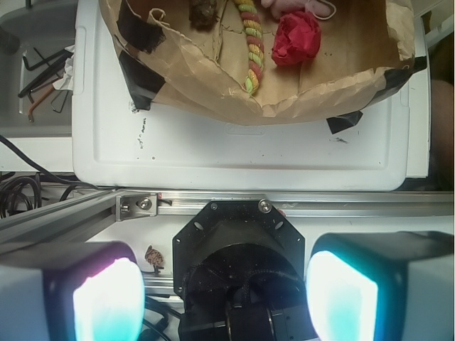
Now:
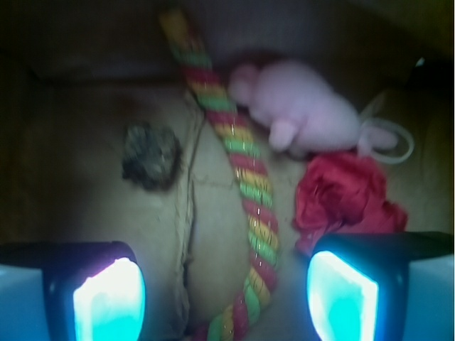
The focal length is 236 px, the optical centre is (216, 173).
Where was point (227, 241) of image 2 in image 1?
[238, 58]
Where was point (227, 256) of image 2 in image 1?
[237, 65]
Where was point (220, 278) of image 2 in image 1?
[233, 75]
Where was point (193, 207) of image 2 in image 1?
[221, 39]
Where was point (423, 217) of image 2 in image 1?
[346, 55]
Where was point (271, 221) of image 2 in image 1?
[260, 44]
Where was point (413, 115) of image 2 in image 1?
[345, 1]
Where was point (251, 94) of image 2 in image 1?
out of view
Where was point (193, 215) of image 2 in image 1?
[221, 44]
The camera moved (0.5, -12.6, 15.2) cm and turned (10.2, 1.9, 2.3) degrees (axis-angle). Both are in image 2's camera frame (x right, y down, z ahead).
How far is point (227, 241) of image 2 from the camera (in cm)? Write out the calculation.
In image 1: (238, 58)
Lens distortion: small
With the camera's turn undone = (238, 58) rotated by (-10.2, -1.9, -2.3) degrees = (225, 106)
Disparity in y = 106 - 241 = -135 px
Pixels from centre = 106 - 173 = -67 px
Depth = (focal length * move down - pixels from centre * move ahead) / disparity = (236 * (-12.6) - (-67) * 15.2) / (-135) = (-2973.6 - (-1018.4)) / (-135) = -1955.2 / (-135) = 14.5 cm
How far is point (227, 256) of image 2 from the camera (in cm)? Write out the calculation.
In image 1: (237, 65)
Lens distortion: small
With the camera's turn undone = (237, 65) rotated by (-10.2, -1.9, -2.3) degrees = (225, 112)
Disparity in y = 112 - 256 = -144 px
Pixels from centre = 112 - 173 = -61 px
Depth = (focal length * move down - pixels from centre * move ahead) / disparity = (236 * (-12.6) - (-61) * 15.2) / (-144) = (-2973.6 - (-927.2)) / (-144) = -2046.4 / (-144) = 14.2 cm
